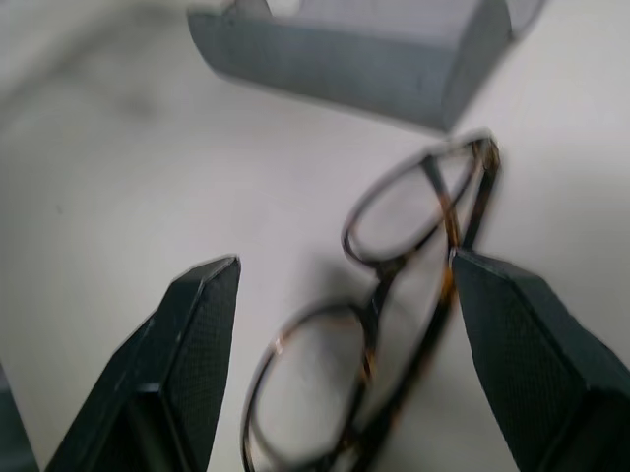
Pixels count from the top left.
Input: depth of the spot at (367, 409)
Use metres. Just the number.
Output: 0.114
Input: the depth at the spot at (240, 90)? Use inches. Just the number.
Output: 8.8
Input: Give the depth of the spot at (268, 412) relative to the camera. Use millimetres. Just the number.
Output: 125
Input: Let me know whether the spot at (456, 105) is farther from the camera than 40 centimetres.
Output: no
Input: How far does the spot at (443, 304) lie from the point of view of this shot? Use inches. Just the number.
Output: 4.8
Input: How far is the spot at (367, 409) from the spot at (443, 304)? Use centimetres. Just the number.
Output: 4.0
